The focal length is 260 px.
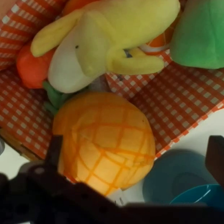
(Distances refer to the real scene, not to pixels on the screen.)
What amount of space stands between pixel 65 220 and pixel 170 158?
0.925 ft

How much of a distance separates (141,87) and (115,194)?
5.88 inches

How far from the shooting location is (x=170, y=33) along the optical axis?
25.8 cm

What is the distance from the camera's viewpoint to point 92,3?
213mm

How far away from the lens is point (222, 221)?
0.093m

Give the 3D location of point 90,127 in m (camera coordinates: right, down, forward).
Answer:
(-0.017, 0.012, 0.206)

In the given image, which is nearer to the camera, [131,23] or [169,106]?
[131,23]

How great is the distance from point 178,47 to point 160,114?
0.229 feet

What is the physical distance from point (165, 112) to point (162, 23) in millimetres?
93

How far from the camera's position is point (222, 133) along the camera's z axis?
37.2 centimetres

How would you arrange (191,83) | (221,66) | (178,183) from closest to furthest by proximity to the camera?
(221,66) < (191,83) < (178,183)

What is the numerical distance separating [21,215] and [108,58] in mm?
131

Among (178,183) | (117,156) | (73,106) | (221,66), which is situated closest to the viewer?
(117,156)

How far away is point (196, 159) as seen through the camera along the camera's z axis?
1.154 feet

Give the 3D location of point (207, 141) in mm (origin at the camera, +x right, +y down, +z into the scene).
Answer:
(126, 40, 373)

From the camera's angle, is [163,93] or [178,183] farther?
[178,183]

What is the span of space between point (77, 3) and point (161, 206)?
206 mm

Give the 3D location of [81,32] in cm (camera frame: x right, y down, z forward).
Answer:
(-2.1, -5.4, 17.8)

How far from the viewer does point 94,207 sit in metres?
0.086

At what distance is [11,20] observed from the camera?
191 millimetres

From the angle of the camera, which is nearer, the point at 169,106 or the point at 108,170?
the point at 108,170

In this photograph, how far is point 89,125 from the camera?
0.679ft

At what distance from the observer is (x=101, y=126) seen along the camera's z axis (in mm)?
204
